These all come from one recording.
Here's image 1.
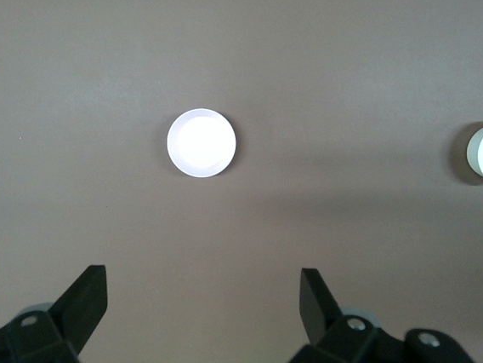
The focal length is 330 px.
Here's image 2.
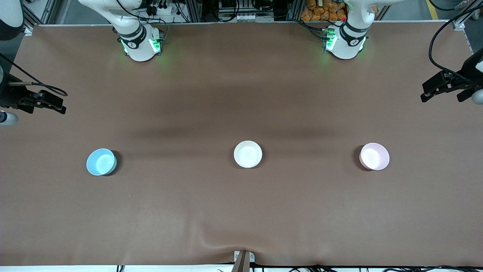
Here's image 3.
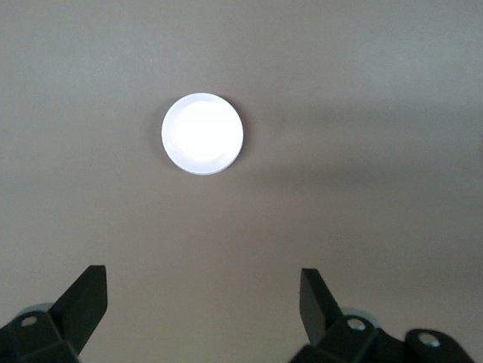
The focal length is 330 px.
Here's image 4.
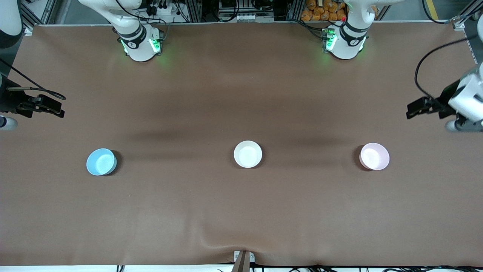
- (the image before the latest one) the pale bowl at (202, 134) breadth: 127 millimetres
